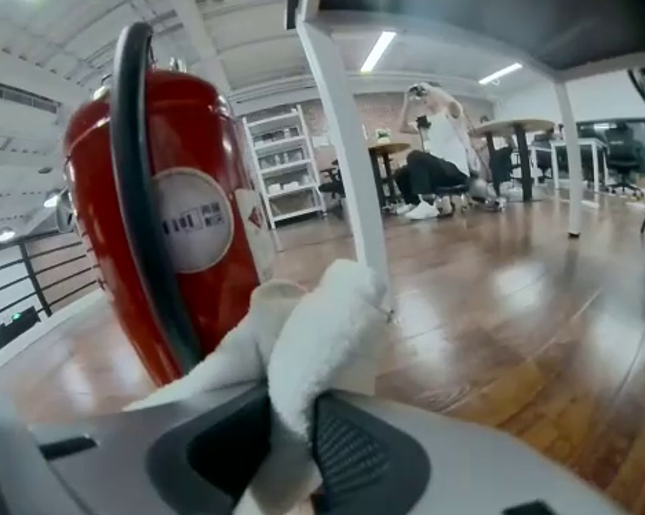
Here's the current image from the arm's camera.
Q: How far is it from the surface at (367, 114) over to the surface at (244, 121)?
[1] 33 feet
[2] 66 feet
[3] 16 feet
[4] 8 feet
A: [4] 8 feet
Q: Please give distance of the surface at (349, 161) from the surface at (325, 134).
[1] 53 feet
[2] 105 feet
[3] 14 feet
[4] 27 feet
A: [3] 14 feet
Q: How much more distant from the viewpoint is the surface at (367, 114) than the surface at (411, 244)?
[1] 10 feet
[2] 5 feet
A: [1] 10 feet
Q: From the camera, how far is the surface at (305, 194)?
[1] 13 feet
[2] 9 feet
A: [1] 13 feet
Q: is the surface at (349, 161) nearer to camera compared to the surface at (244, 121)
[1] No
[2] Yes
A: [2] Yes
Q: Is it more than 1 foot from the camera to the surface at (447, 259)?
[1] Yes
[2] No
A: [1] Yes
